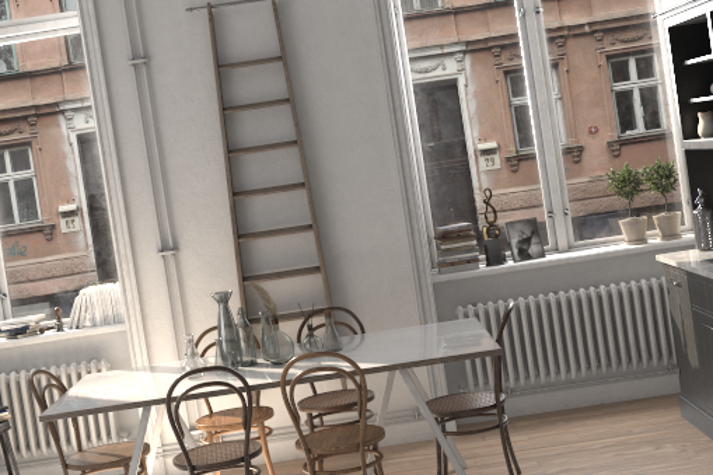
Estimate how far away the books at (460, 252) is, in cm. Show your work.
Edge pixels: (436, 251), (480, 251)
Real size ≈ 27.8 cm
Size in the image = 480 − 436 = 44 px
Focal length ≈ 1240 px
Depth = focal length × real size ÷ size in the image = 1240 × 27.8 ÷ 44 = 783.5 cm
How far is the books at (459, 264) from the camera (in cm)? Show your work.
Edge pixels: (437, 268), (481, 263)
Real size ≈ 28.1 cm
Size in the image = √((481 − 437)² + (268 − 263)²) = 44 px
Depth = focal length × real size ÷ size in the image = 1240 × 28.1 ÷ 44 = 791.9 cm
